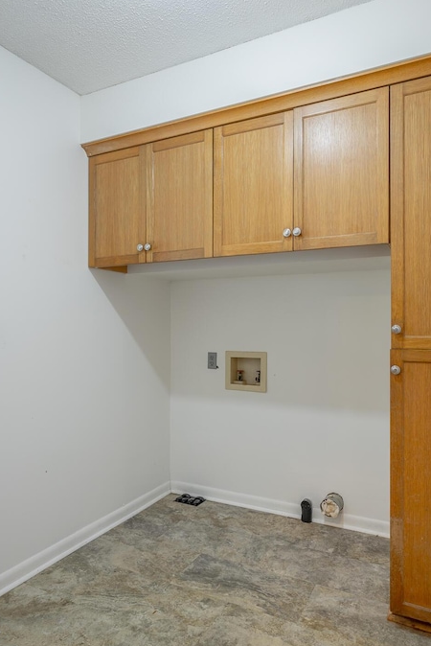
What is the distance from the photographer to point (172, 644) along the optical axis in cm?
164

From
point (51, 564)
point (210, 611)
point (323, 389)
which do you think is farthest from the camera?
point (323, 389)

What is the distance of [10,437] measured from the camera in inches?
82.8

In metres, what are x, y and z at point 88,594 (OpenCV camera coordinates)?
(-0.56, 1.20, 1.97)

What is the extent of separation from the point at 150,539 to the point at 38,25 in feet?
8.45

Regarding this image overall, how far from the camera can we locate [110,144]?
2464 mm

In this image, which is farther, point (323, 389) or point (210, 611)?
point (323, 389)

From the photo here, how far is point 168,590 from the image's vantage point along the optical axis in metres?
1.97

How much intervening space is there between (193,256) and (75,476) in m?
1.36

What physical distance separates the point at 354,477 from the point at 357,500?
13 cm

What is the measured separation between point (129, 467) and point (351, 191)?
2.09 metres

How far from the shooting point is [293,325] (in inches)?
107

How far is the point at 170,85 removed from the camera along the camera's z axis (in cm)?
226

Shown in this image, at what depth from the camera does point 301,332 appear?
8.87 ft

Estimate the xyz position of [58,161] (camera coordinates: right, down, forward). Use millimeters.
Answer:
(-824, -854, 2381)

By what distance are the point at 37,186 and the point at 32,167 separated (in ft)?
0.30

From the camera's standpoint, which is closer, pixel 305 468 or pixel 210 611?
pixel 210 611

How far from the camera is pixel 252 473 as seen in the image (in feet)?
9.43

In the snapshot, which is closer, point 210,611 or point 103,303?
point 210,611

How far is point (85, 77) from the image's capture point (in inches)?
92.6

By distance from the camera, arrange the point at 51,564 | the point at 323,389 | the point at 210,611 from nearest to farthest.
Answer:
the point at 210,611 < the point at 51,564 < the point at 323,389

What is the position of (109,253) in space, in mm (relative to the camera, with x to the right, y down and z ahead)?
(-582, -384, 2475)

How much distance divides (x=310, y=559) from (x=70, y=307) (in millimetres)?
1819
